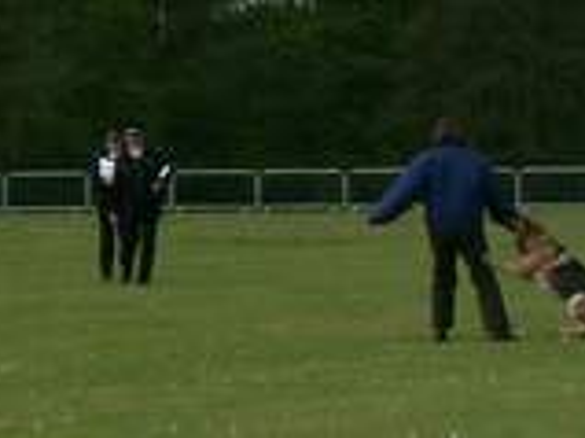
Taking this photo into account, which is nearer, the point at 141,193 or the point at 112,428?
the point at 112,428

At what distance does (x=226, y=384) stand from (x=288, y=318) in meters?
7.80

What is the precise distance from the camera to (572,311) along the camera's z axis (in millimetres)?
25838

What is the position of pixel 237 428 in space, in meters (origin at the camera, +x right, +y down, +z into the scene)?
(-0.22, 0.85, 18.20)

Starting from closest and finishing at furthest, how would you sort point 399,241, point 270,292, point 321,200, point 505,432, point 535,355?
point 505,432 → point 535,355 → point 270,292 → point 399,241 → point 321,200

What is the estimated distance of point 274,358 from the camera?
23.8 m

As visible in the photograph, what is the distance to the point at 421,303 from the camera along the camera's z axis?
104ft

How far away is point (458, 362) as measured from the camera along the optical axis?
76.3 feet

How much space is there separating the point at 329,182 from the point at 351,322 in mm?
41282

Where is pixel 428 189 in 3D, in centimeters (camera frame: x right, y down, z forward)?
(79, -17, 2610)

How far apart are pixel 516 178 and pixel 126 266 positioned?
106ft

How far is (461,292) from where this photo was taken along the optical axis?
33508 mm

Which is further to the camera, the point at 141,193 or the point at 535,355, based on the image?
the point at 141,193

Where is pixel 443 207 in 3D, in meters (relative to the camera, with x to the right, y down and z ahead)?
(0.88, -0.06, 26.05)

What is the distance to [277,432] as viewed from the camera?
1796 centimetres

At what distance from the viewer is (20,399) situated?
20374 mm

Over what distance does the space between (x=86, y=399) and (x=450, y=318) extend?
18.9 feet

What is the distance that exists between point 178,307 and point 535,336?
5593mm

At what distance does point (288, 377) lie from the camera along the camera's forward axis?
2207 centimetres

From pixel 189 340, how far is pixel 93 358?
6.99ft

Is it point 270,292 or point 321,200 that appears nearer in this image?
point 270,292

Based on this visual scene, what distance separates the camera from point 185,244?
4987cm

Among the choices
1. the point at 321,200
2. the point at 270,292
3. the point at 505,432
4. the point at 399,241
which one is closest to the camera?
the point at 505,432
